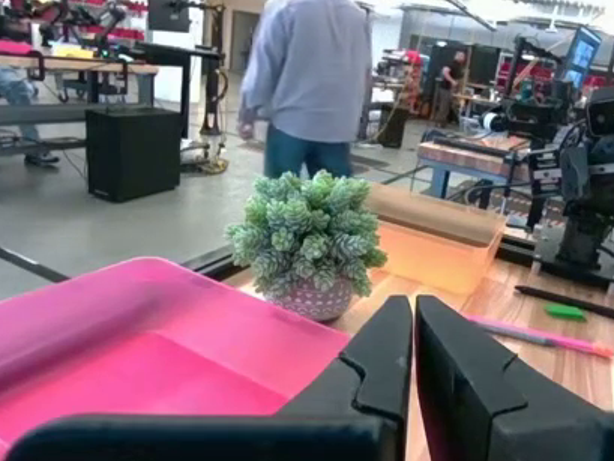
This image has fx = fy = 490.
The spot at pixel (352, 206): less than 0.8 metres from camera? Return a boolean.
true
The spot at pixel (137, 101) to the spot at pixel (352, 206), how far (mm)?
~4138 millimetres
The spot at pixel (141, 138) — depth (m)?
~3.483 metres
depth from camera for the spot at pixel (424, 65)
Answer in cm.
~489.4 centimetres
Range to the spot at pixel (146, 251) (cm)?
~280.3 centimetres
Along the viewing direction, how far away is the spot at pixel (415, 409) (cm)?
~37.6 centimetres
